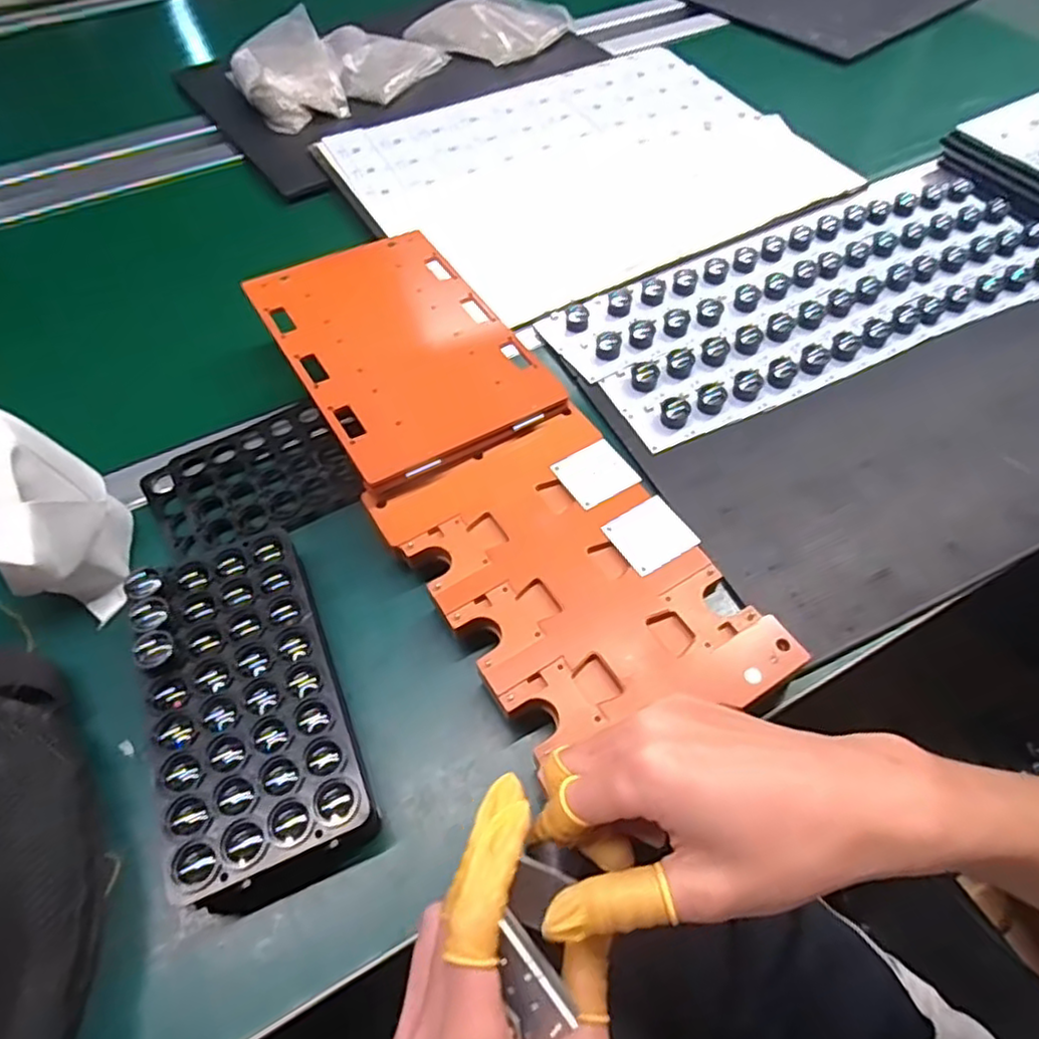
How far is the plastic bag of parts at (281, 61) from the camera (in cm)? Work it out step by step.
Endpoints: (279, 17), (339, 118)
Real size ≈ 14.2 cm
Apparent size = √((339 − 279)² + (118 − 17)²) = 117 px
Focal length ≈ 670 px
Depth = focal length × real size ÷ apparent size = 670 × 14.2 ÷ 117 = 81.3 cm
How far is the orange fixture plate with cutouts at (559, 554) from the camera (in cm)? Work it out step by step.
Endpoints: (363, 497), (807, 661)
Real size ≈ 30.4 cm
Apparent size = √((807 − 363)² + (661 − 497)²) = 473 px
Depth = focal length × real size ÷ apparent size = 670 × 30.4 ÷ 473 = 43.1 cm
